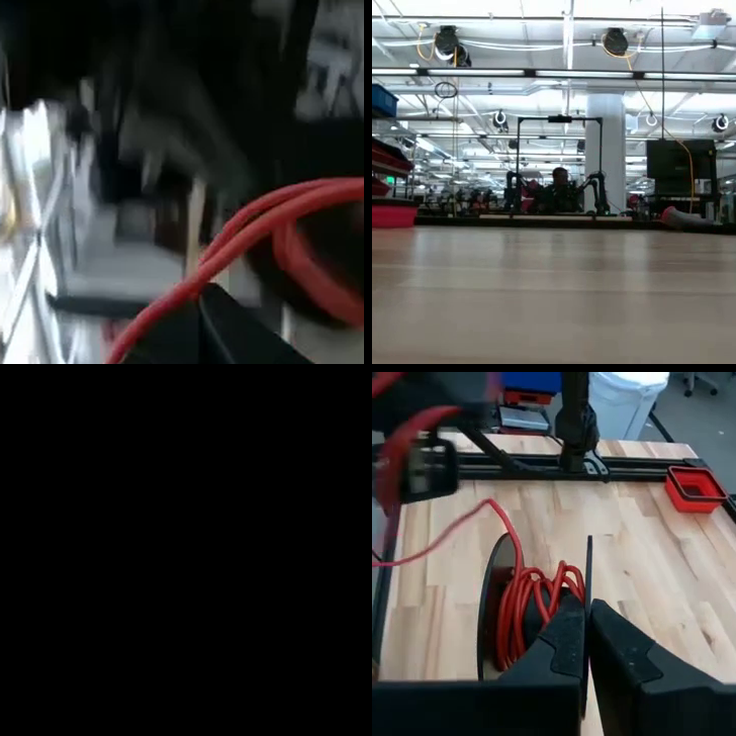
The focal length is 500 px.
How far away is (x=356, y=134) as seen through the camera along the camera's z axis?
53.0 cm

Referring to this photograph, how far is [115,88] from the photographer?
8.30 inches

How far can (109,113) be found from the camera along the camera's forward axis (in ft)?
0.726

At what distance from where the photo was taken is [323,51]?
7.828ft

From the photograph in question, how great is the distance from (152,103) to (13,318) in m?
4.071

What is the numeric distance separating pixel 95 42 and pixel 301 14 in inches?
29.13

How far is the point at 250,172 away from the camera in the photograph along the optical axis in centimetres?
18.6

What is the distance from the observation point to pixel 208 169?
194mm

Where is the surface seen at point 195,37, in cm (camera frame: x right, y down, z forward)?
(0.5, -5.4, 19.2)

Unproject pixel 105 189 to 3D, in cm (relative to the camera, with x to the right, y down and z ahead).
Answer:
(-3.9, 0.4, 25.2)

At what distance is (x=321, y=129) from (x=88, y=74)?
1.187ft

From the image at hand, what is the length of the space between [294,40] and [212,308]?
0.870 meters

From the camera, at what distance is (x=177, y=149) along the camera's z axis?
0.205 m

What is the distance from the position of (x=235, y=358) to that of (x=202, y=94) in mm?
132

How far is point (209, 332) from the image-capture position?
0.263 feet

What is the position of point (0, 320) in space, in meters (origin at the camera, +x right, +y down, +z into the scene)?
(-1.440, 1.096, 3.792)

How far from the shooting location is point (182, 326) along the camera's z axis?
0.079 meters
